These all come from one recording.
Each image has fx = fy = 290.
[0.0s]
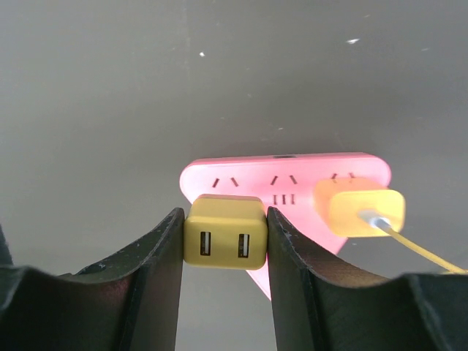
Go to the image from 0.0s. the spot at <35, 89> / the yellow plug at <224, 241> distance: 0.199 meters
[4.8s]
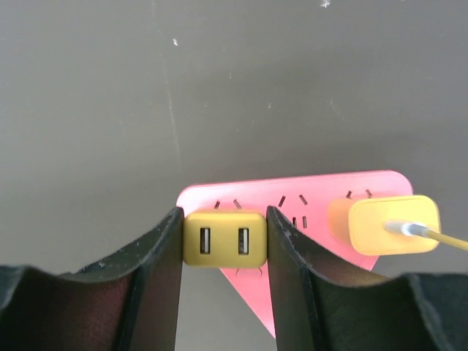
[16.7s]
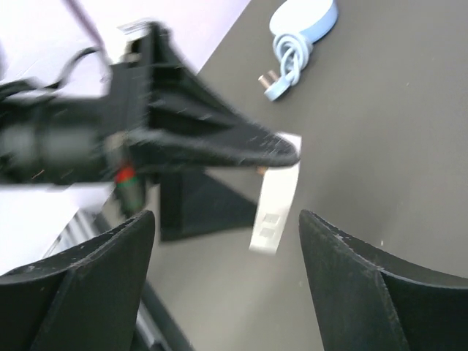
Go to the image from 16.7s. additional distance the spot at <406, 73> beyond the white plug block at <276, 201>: 0.184 meters
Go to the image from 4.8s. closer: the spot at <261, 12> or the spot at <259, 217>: the spot at <259, 217>
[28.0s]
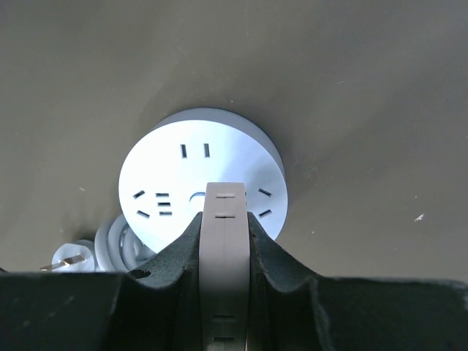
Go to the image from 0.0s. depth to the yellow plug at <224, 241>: 0.132 meters
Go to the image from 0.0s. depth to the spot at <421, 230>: 0.251 meters
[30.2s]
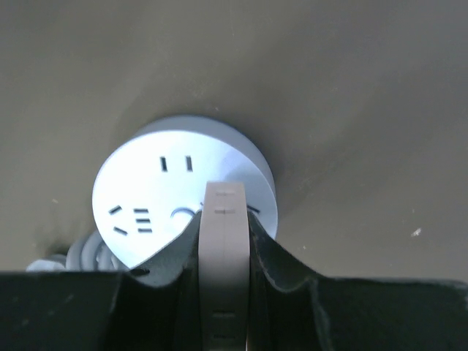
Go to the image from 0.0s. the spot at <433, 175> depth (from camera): 0.232 meters
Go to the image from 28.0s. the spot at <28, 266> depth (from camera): 0.264 meters
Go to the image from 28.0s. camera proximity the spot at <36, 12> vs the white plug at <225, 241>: the white plug at <225, 241>
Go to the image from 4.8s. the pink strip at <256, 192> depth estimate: 0.196 meters
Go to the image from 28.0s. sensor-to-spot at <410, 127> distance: 0.163 meters
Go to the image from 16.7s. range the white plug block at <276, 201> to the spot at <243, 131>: 0.042 meters
